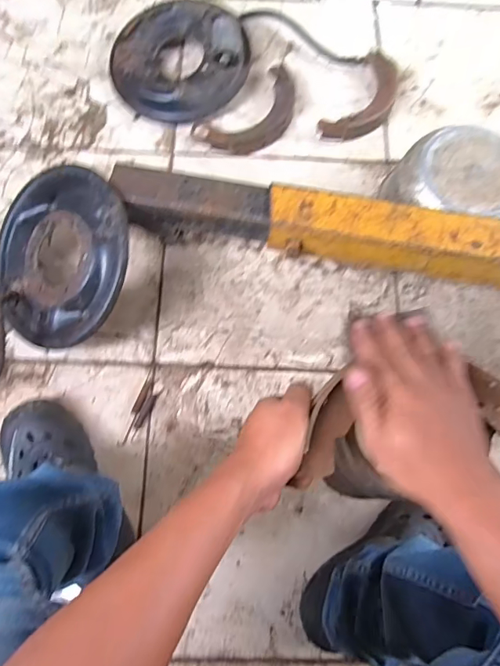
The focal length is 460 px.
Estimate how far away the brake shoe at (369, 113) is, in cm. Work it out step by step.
Edges: (389, 57), (329, 139)
Physical size parallel to the image plane ≈ 19.5 cm
Apparent size = sqrt((389 - 329)^2 + (139 - 57)^2) = 102 px
Distance from the camera = focal length * physical size / apparent size = 460 * 19.5 / 102 = 87.9 cm
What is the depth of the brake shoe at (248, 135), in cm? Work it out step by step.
Edges: (194, 139), (288, 70)
Physical size parallel to the image plane ≈ 21.9 cm
Apparent size = sqrt((288 - 194)^2 + (139 - 70)^2) = 117 px
Distance from the camera = focal length * physical size / apparent size = 460 * 21.9 / 117 = 86.1 cm
